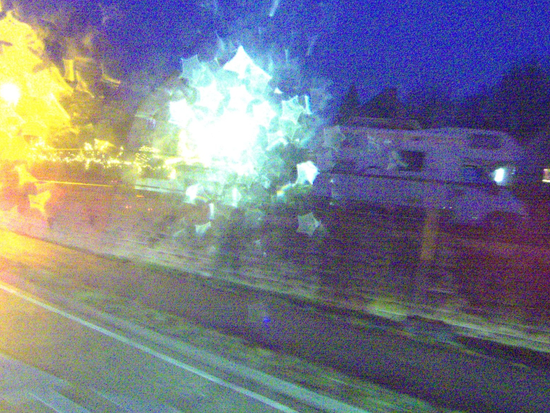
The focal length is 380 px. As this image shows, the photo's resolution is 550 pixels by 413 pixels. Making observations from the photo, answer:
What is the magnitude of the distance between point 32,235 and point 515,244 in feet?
42.7

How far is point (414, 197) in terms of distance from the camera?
10.8m

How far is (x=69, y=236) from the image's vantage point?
414 inches

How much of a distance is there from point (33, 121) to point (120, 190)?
3200 cm

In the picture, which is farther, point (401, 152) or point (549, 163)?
point (549, 163)

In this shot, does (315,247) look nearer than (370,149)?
Yes

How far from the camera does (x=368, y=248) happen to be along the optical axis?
8.67 meters

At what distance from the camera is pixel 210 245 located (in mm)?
9247

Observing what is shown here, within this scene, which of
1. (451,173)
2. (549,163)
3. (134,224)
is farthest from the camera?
(549,163)

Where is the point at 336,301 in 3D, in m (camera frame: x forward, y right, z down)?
(8.53, 1.37, 2.05)

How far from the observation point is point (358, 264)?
8.61m

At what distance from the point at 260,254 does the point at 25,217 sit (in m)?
8.36

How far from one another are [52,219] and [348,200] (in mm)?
8867

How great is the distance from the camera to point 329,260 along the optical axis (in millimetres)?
8715

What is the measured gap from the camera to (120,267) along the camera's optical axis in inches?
367

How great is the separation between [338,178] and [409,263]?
355 centimetres

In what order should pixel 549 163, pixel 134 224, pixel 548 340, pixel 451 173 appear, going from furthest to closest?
pixel 549 163, pixel 451 173, pixel 134 224, pixel 548 340

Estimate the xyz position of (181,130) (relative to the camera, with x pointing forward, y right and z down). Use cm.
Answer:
(3062, -766, -596)

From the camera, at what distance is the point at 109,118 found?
37.9 m

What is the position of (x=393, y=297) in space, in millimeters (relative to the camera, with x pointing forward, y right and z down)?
(8389, 2592, 1934)

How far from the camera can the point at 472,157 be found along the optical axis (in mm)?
10628

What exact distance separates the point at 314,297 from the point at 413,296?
2.12m
